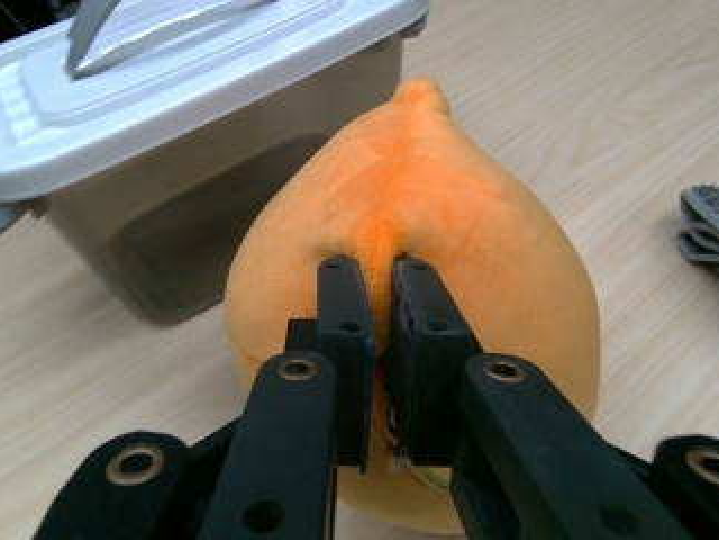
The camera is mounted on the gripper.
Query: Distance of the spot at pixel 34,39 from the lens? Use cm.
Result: 27.4 centimeters
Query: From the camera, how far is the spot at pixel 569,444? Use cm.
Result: 5.9 centimeters
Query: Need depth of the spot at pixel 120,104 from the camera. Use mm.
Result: 203 millimeters
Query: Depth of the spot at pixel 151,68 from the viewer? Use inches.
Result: 8.7 inches
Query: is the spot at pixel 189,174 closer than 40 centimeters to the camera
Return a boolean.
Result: true
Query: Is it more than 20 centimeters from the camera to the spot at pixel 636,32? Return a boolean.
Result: true
